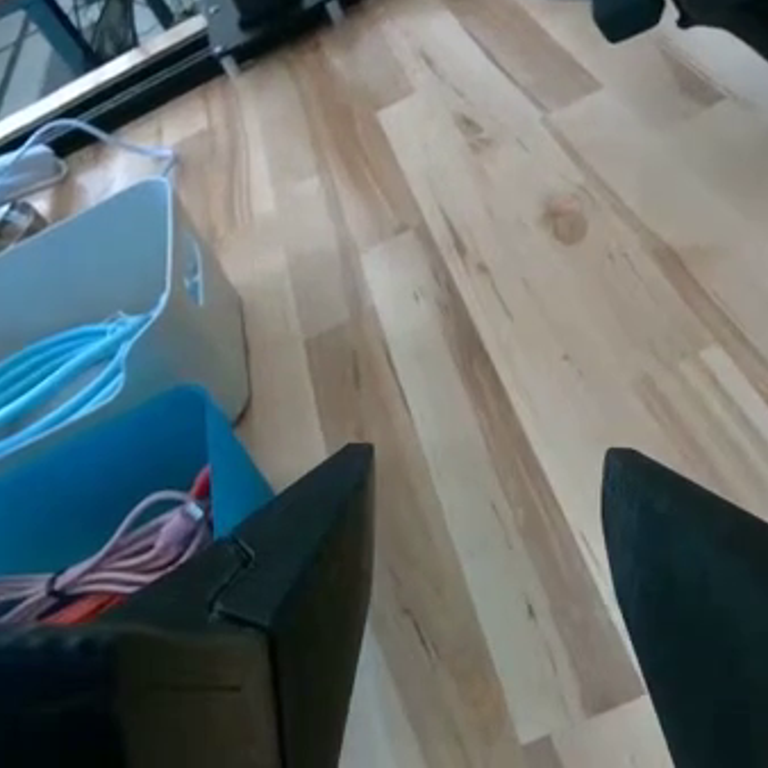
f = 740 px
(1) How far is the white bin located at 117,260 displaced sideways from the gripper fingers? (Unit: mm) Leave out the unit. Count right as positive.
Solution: -202
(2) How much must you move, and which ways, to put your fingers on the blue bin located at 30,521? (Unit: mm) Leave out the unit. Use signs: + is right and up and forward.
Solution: -196, -130, +199
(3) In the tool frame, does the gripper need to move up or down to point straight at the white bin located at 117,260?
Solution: down
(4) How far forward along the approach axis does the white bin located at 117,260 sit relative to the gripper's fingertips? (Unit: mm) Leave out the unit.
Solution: 348
